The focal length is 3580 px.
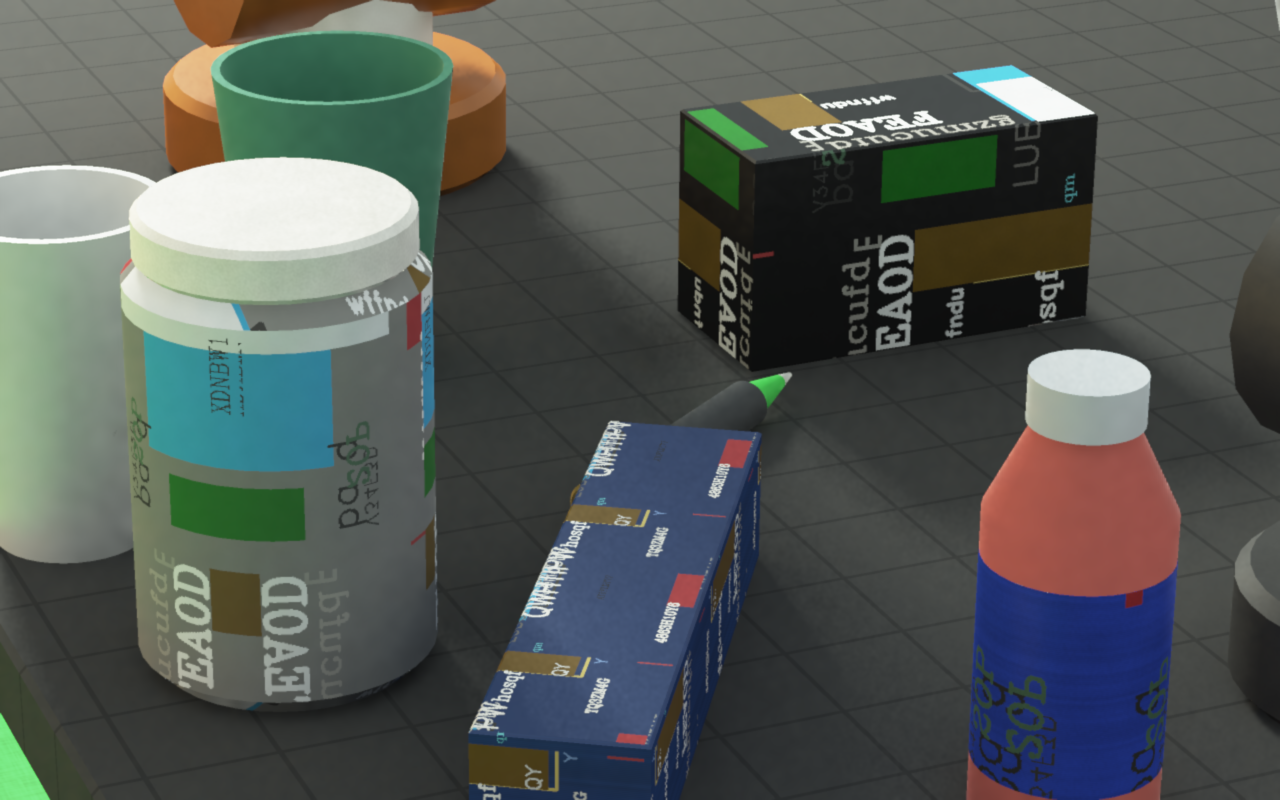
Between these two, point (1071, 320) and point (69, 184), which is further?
point (1071, 320)

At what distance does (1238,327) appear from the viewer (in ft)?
3.154

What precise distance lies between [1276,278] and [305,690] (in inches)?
11.10

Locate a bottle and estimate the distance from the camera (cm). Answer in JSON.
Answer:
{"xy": [1075, 594], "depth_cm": 87.9}

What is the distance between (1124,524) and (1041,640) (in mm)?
36

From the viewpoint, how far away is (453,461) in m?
1.127

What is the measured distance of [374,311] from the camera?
0.934 m

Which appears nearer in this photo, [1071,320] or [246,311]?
[246,311]

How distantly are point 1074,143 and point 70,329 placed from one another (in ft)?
1.218

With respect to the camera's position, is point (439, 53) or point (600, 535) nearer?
point (600, 535)

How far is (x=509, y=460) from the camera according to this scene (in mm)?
1128

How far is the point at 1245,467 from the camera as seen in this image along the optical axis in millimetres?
1128

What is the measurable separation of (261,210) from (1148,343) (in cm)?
38.9

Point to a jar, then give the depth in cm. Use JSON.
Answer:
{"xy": [281, 432], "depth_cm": 93.4}

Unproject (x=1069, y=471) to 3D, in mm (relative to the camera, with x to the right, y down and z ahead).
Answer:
(105, 17, 876)

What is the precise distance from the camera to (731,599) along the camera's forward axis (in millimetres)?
1006

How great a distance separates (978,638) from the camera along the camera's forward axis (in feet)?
2.972

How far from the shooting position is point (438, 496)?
1.103 metres

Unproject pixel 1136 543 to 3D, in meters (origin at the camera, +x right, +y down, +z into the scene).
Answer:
(0.121, 0.035, 0.877)
